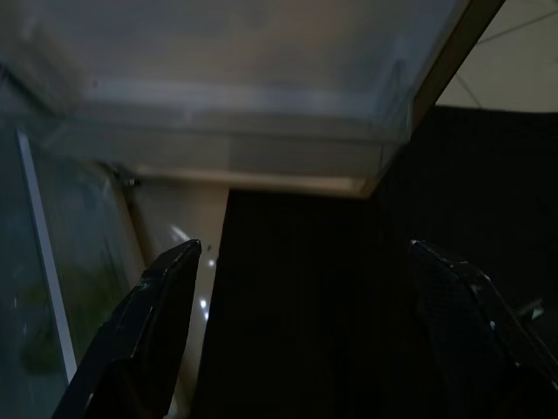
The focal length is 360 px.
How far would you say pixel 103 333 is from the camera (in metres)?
0.070

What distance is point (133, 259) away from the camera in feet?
2.320

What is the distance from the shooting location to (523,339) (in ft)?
0.219

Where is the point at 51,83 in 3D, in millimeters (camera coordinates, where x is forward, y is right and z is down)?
(419, -275, -153)

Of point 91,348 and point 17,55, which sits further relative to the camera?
point 17,55

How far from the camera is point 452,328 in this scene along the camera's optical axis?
0.084 meters

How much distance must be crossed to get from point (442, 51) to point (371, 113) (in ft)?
0.397

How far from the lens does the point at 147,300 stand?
7.7 centimetres

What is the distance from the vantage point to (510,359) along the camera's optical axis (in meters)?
0.064

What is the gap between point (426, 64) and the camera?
330mm

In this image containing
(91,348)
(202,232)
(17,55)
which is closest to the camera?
(91,348)

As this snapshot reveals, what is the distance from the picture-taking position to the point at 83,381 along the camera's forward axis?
62 mm

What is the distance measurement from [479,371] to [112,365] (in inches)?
2.90

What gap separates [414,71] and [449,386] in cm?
33.1

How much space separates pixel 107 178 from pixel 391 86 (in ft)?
1.900

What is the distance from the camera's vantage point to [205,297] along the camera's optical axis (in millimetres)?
746

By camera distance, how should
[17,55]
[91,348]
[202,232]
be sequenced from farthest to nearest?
[202,232]
[17,55]
[91,348]

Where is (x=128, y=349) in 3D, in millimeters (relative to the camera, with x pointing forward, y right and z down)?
(66, -29, 26)

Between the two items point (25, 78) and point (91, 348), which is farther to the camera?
point (25, 78)

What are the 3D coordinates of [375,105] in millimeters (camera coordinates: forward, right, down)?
(419, 113, -126)

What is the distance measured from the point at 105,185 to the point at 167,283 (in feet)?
2.303
